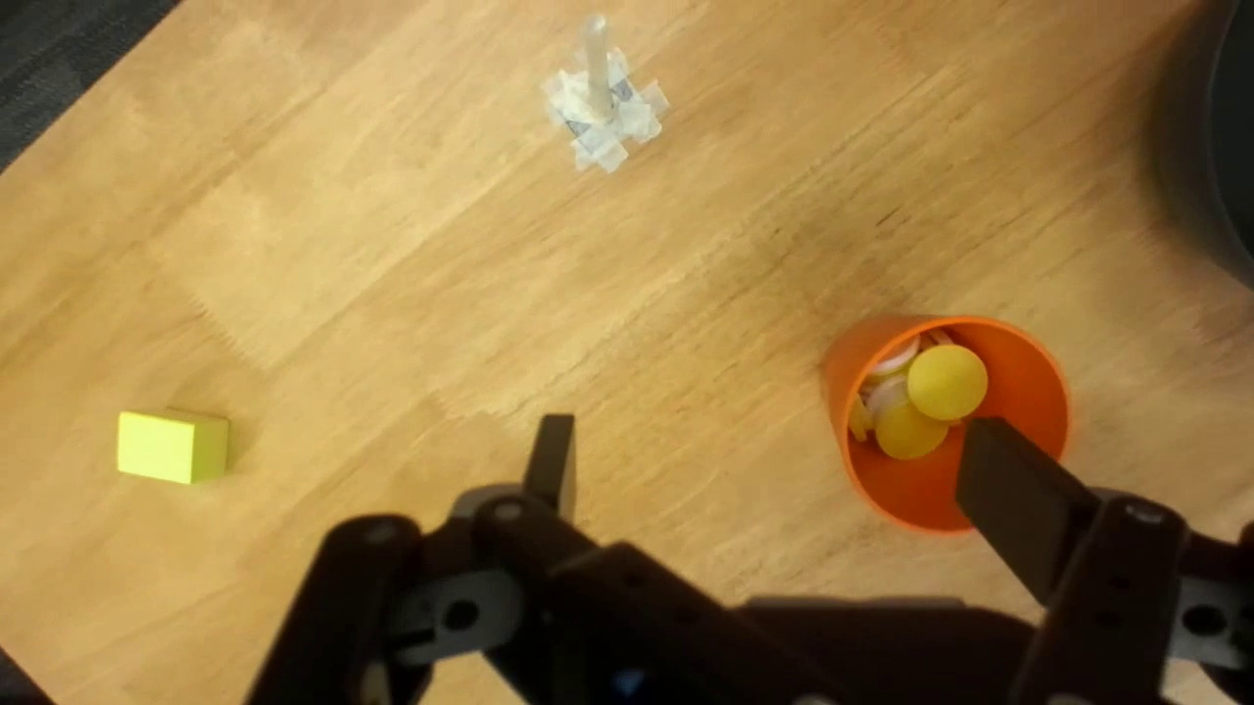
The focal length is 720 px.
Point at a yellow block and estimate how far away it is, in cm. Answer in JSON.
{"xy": [171, 442], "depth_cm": 32.1}
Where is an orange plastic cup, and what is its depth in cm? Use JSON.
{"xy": [903, 486], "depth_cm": 28.0}
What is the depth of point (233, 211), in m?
0.329
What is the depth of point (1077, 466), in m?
0.328
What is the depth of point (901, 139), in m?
0.306
